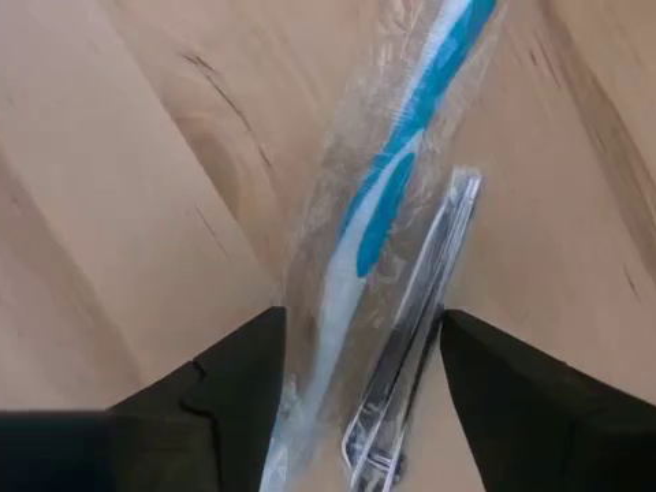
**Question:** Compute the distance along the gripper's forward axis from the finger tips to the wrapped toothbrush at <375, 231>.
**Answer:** 0.6 cm

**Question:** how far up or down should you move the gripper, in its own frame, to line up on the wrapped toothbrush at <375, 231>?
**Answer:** 2.1 cm up

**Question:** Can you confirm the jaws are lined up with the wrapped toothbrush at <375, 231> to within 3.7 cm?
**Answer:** Yep

